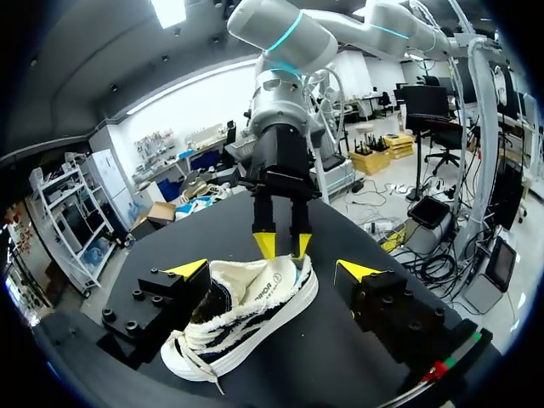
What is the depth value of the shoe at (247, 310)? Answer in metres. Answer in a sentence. The depth is 0.14 meters.
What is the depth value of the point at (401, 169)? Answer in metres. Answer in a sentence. The depth is 1.84 meters.
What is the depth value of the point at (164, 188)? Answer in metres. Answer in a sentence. The depth is 3.58 meters.
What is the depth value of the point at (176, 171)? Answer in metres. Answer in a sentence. The depth is 3.88 meters.
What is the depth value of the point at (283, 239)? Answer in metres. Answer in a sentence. The depth is 0.35 meters.
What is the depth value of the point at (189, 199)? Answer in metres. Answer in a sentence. The depth is 1.23 meters.
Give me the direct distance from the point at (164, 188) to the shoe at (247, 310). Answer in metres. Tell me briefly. Around 4.27 meters.
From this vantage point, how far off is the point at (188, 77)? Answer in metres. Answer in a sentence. The point at (188, 77) sits about 3.22 meters away.
